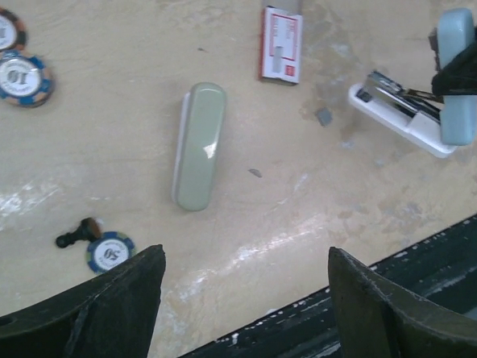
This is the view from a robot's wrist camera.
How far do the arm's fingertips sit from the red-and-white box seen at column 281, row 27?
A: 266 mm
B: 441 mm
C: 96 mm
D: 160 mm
A: 266 mm
